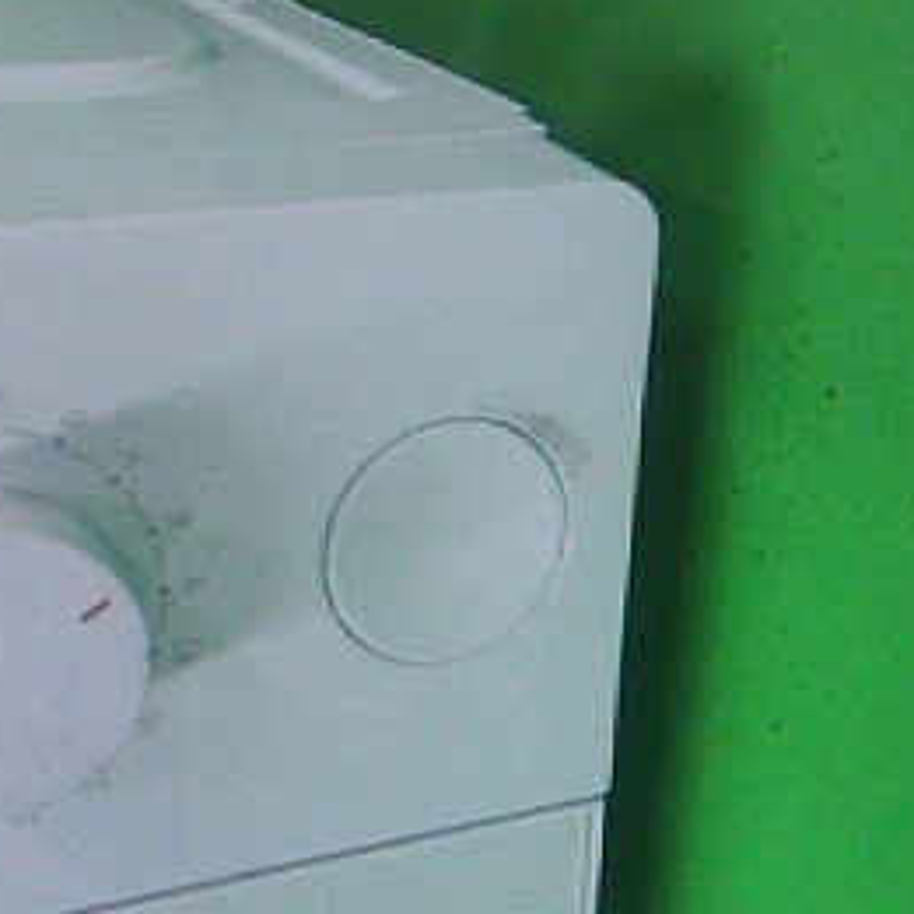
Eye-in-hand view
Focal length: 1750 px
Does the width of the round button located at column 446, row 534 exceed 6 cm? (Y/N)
N
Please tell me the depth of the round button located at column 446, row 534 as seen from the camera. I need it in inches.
9.1 in
